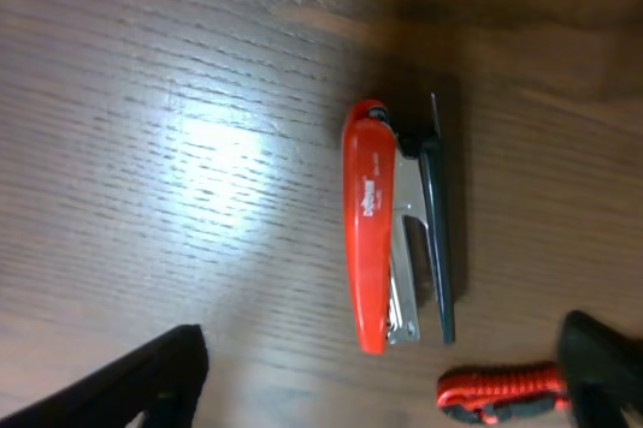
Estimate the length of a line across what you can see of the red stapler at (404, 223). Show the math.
True size ~ 3.4 cm
Endpoints: (345, 228), (446, 221)
Size in the image = sqrt((446 - 345)**2 + (228 - 221)**2) = 101 px
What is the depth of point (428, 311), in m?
0.178
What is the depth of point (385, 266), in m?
0.134
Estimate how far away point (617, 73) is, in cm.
12.0
